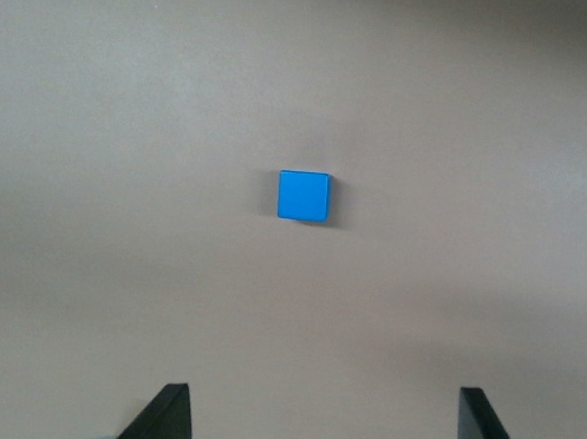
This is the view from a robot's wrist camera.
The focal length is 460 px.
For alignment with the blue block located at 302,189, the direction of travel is left.
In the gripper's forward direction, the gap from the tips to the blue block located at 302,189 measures 31.0 cm.
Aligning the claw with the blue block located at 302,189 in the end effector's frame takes 4.4 cm to the left and 6.8 cm up.
